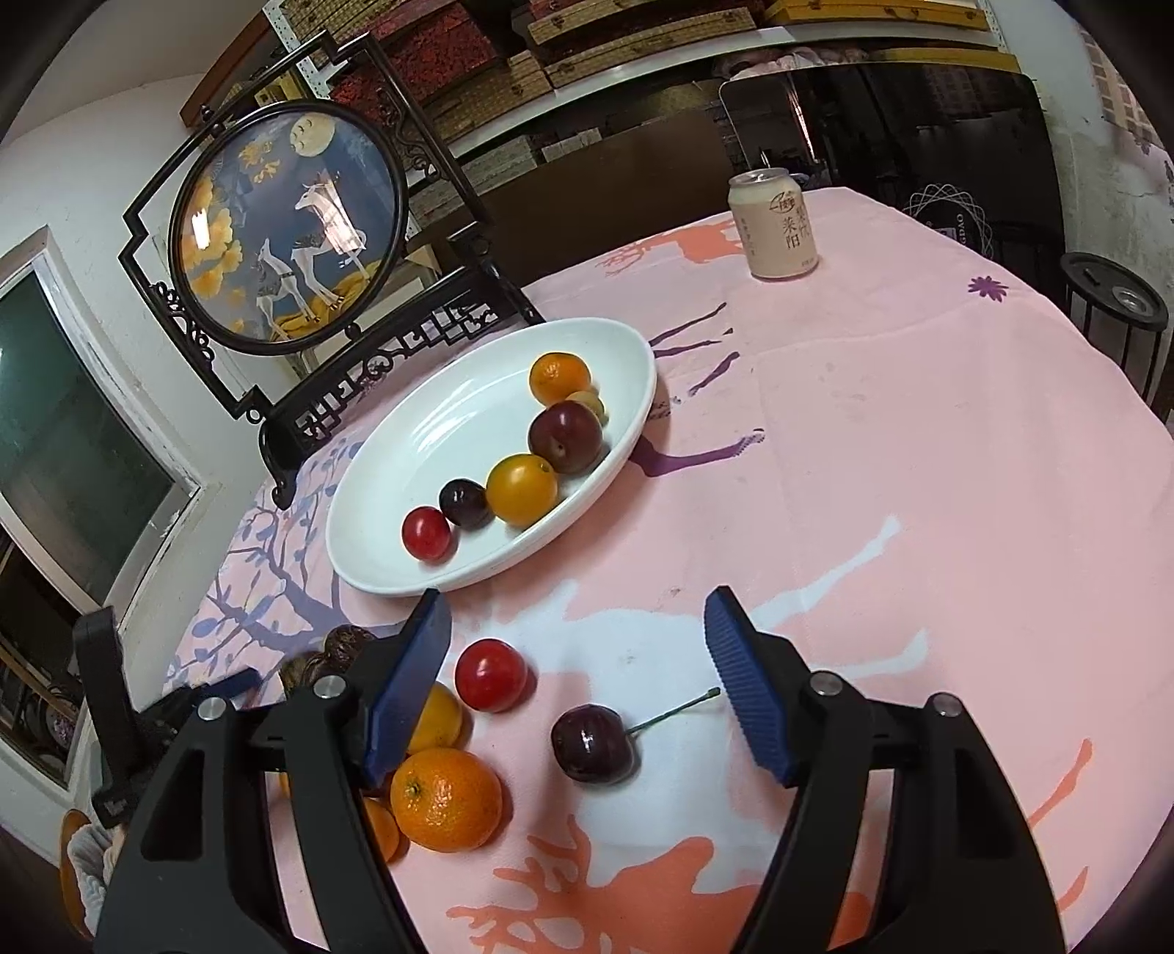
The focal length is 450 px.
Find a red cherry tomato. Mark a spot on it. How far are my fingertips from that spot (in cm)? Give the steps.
Where the fingertips would meet: at (585, 604), depth ≈ 12.9 cm
Red cherry tomato: at (425, 533), depth ≈ 23.9 cm
Forward = object depth − fingertip depth = 23.9 − 12.9 = 11.0 cm
Right of the fingertips ≈ -8.7 cm
Down from the fingertips ≈ -0.7 cm
Total distance = √(forward² + right² + down²) = √(11.0² + (-8.7)² + (-0.7)²) = 14.0 cm
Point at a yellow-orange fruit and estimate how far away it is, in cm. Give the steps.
Pixel: (522, 489)
Edge pixels: (493, 512), (550, 466)
Size in the image = √((550 − 493)² + (512 − 466)²) = 73 px
True size ≈ 3.7 cm
Depth = focal length × true size / size in the image = 450 × 3.7 / 73 = 22.8 cm
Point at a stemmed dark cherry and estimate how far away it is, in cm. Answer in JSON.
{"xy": [591, 743], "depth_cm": 13.1}
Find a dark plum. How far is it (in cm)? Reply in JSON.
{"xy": [563, 438], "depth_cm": 23.3}
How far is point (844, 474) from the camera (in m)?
0.179
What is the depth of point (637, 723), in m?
0.151
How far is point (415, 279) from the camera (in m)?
1.120
